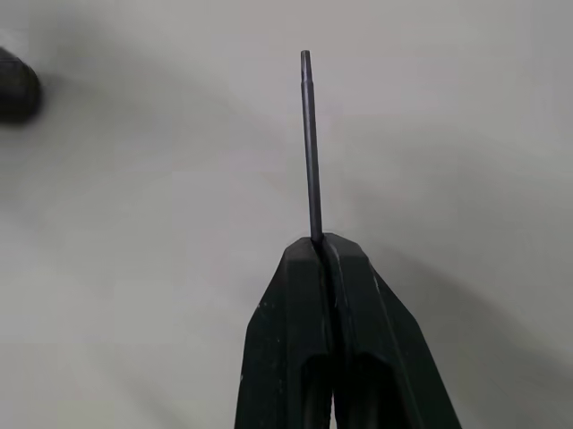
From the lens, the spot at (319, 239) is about 8.8 centimeters away.
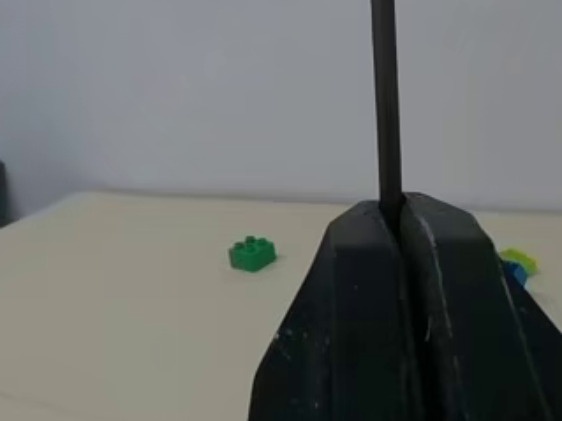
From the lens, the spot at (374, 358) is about 6.3 centimeters away.
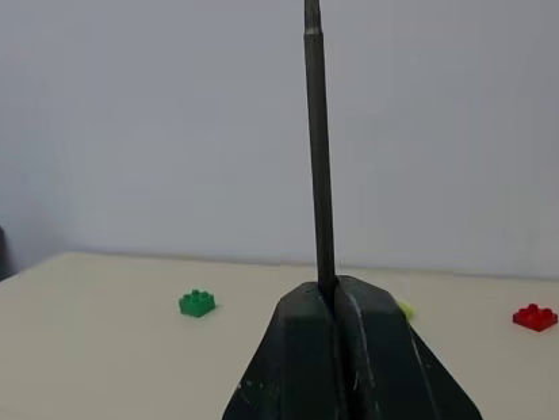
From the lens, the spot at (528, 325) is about 57.8 centimeters away.
